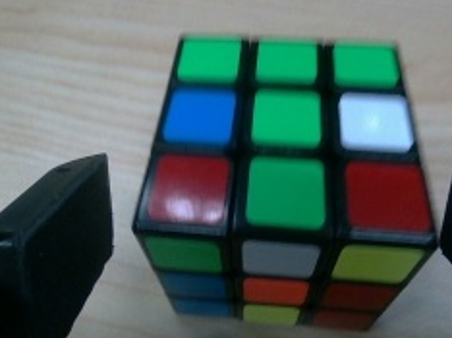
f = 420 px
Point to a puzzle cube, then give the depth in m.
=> (286,180), 0.082 m
